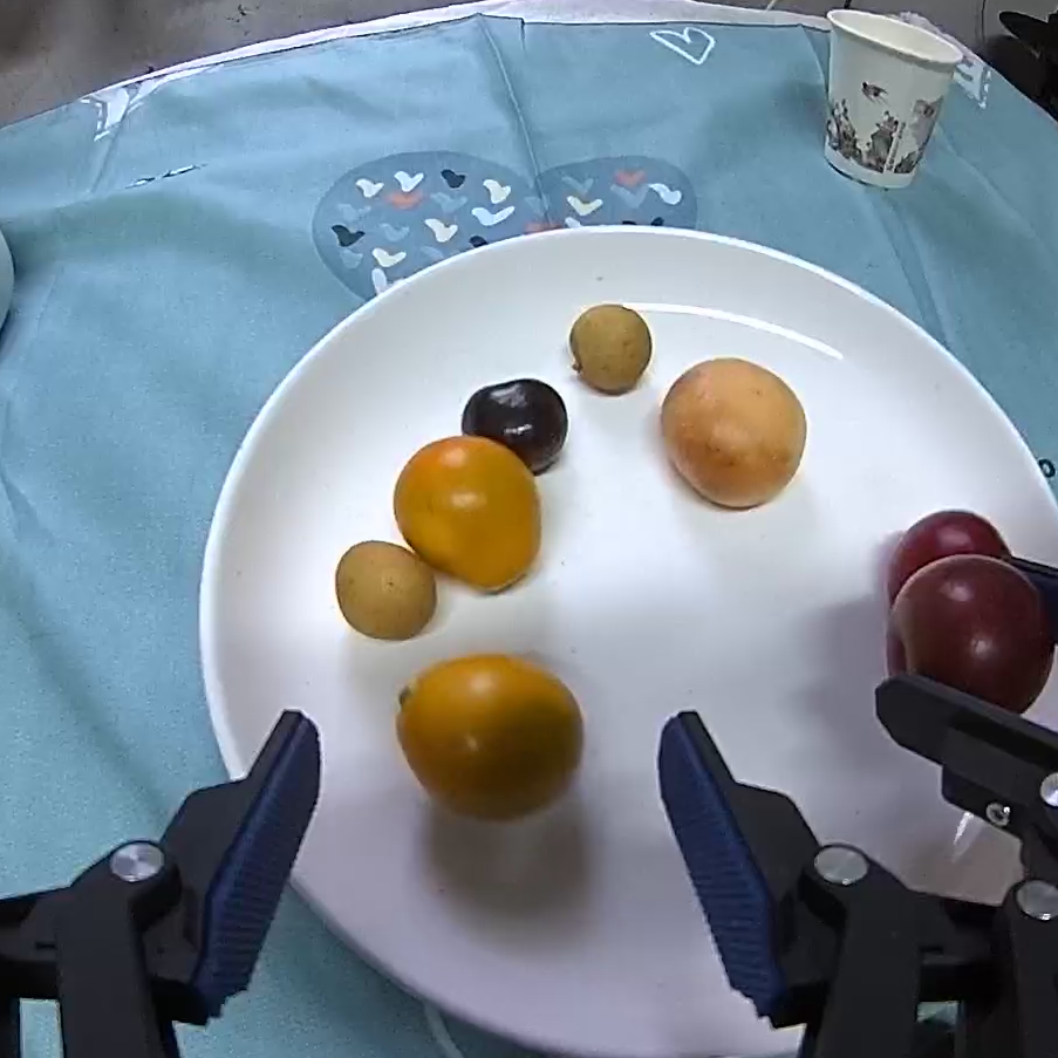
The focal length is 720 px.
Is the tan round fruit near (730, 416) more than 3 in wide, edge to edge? no
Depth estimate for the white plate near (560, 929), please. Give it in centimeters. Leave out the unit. 15.3
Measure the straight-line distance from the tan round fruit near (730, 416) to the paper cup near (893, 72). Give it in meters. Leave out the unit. 0.225
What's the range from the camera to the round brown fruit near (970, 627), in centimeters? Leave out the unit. 12.2
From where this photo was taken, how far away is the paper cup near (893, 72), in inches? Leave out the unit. 9.6
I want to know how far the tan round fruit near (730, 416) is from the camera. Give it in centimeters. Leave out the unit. 19.3
